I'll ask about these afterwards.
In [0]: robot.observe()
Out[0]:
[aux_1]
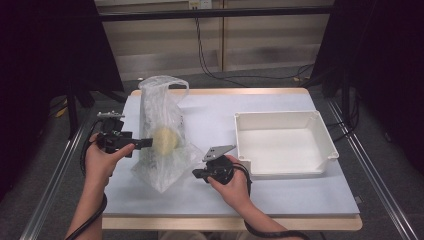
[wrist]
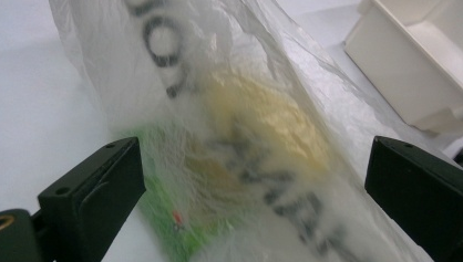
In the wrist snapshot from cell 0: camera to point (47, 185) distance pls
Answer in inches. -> 7.2
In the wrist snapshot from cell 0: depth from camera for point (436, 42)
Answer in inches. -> 17.6
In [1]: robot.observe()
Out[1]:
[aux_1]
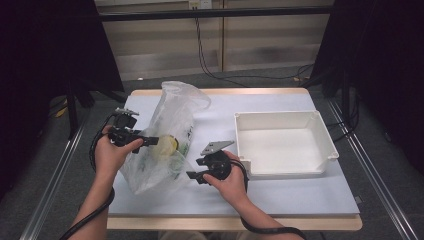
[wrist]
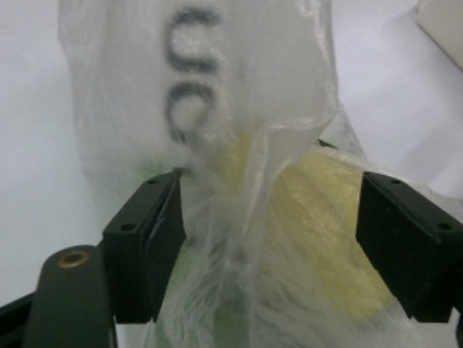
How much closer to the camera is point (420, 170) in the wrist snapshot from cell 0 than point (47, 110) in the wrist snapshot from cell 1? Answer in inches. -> 5.9
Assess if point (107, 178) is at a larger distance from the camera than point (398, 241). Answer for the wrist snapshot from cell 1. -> yes
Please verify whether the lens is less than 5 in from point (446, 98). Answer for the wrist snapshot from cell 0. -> no
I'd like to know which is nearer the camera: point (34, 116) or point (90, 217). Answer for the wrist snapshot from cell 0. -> point (90, 217)
